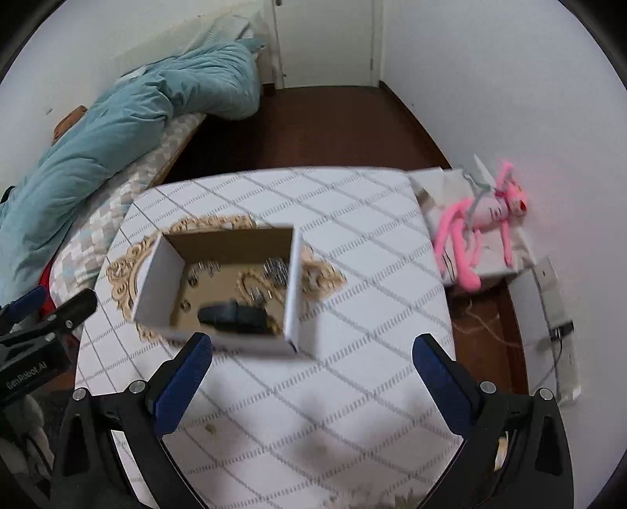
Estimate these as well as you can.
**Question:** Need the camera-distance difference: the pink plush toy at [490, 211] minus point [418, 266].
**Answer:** Something like 262mm.

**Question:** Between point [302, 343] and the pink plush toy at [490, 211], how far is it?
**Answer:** It's about 658mm.

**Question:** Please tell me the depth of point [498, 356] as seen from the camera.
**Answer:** Estimated at 586mm.

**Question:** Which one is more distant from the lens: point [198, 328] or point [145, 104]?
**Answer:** Farther: point [145, 104]

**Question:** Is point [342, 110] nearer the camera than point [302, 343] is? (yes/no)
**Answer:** No.

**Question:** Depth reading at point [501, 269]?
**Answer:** That's 540mm.

